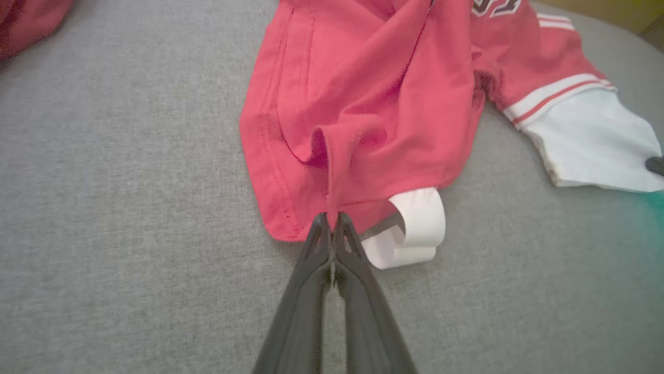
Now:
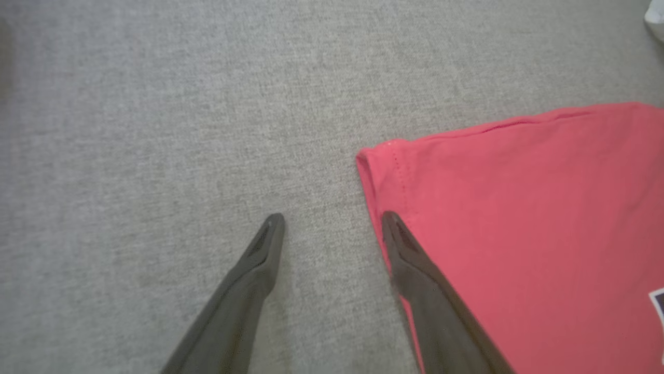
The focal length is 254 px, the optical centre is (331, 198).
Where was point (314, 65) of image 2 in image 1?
[260, 13]
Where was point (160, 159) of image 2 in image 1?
[161, 39]
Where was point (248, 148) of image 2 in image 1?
[211, 39]
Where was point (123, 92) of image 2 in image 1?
[149, 15]
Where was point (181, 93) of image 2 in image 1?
[181, 18]
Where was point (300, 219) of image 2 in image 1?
[234, 70]
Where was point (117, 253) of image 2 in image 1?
[123, 72]
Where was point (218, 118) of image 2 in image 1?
[198, 27]
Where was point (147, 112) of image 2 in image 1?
[160, 23]
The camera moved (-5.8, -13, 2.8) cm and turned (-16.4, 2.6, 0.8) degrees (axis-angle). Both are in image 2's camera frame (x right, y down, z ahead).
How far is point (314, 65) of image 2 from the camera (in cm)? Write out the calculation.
In image 1: (260, 13)
Lens distortion: small
With the camera's turn undone = (260, 13) rotated by (16.4, -2.6, -0.8) degrees = (217, -136)
Disparity in y = -136 − 65 = -201 px
Pixels from centre = -136 − 198 = -334 px
Depth = (focal length × move down − pixels from centre × move ahead) / disparity = (254 × (-13) − (-334) × 2.8) / (-201) = (-3302 − (-935.2)) / (-201) = -2366.8 / (-201) = 11.8 cm
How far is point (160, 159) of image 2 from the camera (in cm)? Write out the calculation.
In image 1: (161, 39)
Lens distortion: too large to triangulate
Estimated depth ≈ 9.3 cm
